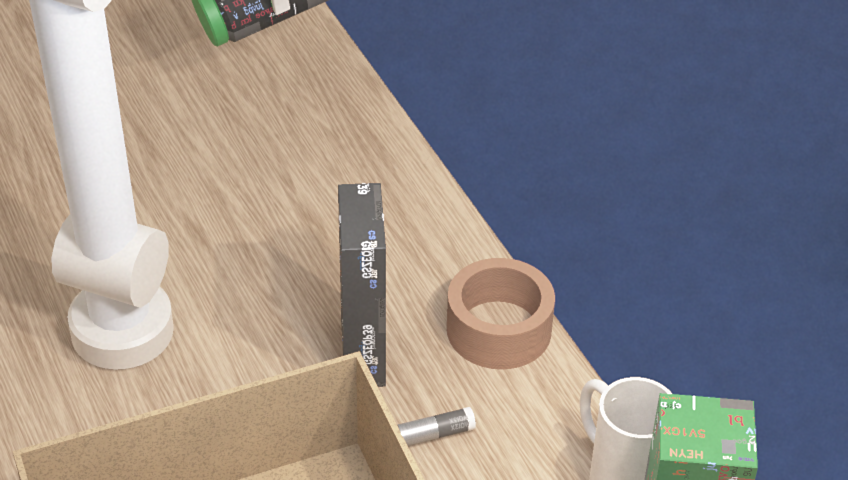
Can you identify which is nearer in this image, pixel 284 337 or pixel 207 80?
pixel 284 337

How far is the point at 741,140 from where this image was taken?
2957 mm

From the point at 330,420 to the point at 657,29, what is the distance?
1.857 meters

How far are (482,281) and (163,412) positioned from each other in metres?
0.376

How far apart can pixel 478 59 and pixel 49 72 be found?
179.9 centimetres

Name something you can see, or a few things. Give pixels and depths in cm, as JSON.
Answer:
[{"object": "mug", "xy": [628, 415], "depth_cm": 147.3}]

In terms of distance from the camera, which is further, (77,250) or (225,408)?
(77,250)

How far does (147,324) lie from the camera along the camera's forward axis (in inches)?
62.37

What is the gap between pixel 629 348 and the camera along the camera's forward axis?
2.601 metres

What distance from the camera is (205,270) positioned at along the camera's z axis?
1686mm

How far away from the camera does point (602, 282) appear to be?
270.2 cm

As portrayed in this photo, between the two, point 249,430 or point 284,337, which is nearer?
point 249,430

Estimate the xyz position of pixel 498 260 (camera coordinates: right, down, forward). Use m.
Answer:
(0.072, 0.020, 1.635)

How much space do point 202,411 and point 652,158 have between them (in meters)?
1.636

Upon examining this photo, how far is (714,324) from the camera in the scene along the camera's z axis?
264.0 centimetres

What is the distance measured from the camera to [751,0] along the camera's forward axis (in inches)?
128.11

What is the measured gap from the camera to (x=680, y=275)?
2716 millimetres

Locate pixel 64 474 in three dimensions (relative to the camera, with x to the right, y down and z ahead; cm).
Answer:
(-29.9, 19.5, 140.2)
